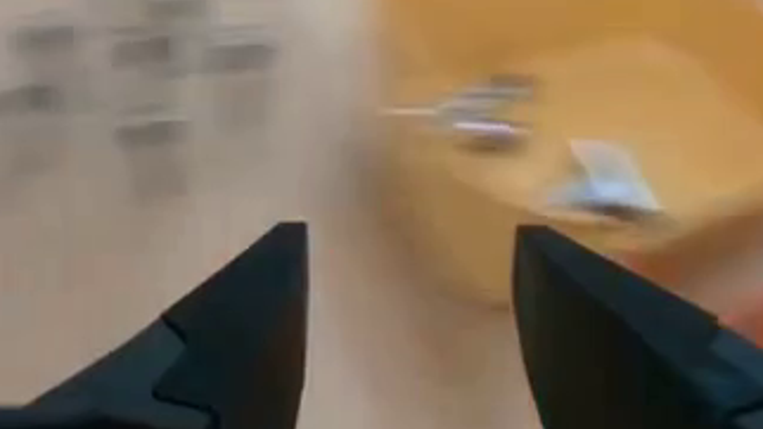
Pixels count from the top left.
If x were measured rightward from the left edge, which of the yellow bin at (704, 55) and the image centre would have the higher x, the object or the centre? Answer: the object
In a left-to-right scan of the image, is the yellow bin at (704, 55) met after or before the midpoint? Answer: after
